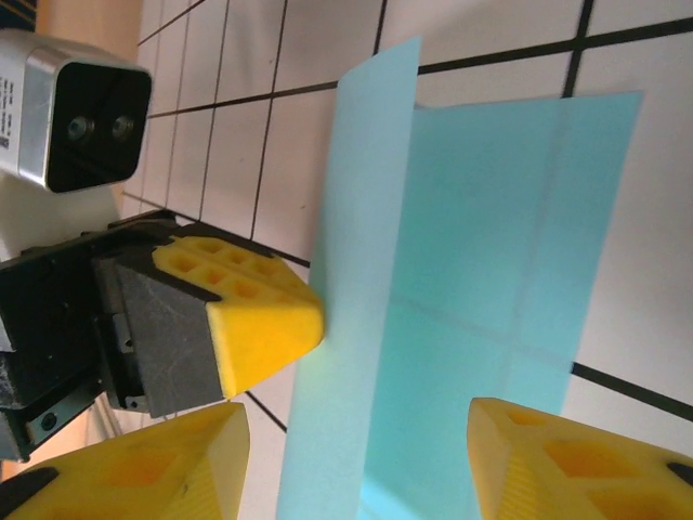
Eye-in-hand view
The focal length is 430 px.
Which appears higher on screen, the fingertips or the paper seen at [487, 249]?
The paper seen at [487, 249]
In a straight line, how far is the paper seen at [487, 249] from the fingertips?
Roughly 9 centimeters
